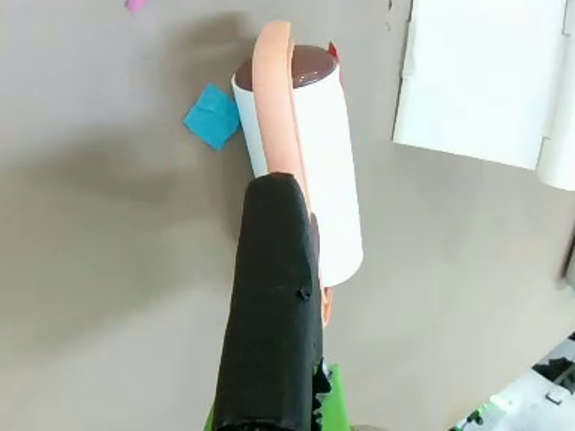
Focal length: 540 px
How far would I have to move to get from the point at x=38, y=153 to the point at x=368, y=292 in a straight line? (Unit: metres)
It's about 0.234 m.
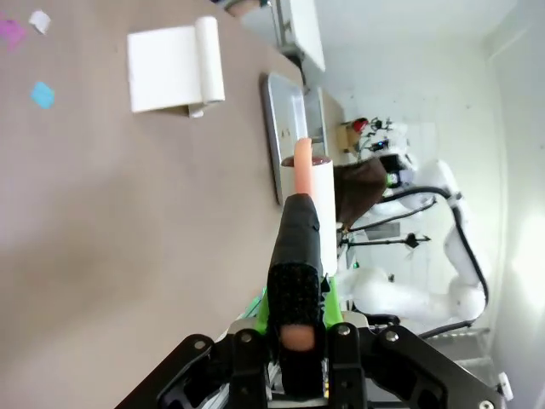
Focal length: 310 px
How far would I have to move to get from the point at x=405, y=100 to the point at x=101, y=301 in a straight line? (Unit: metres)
It's about 3.918 m.
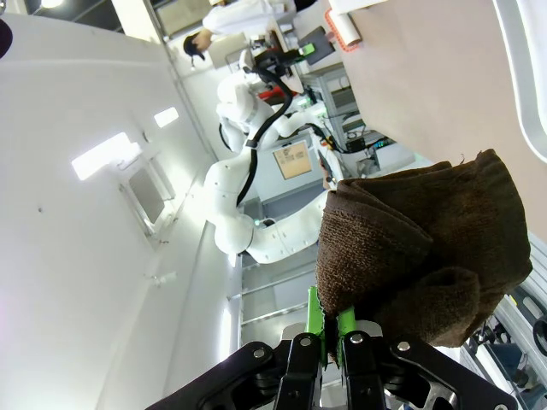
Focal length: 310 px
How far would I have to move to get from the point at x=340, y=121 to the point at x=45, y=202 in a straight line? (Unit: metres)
It's about 2.111 m.
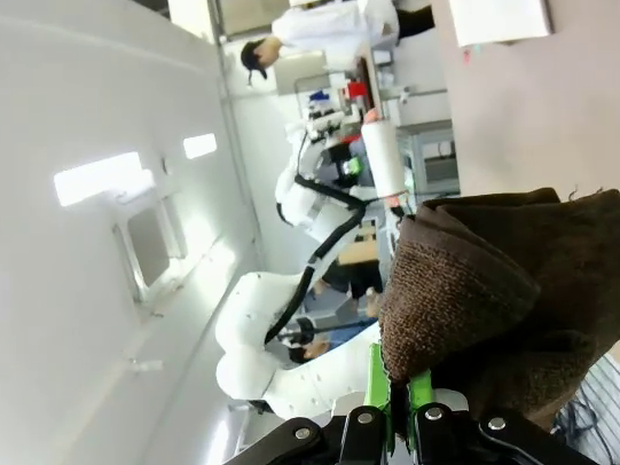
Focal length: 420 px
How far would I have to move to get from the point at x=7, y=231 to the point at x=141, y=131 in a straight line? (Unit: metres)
It's about 1.696 m.
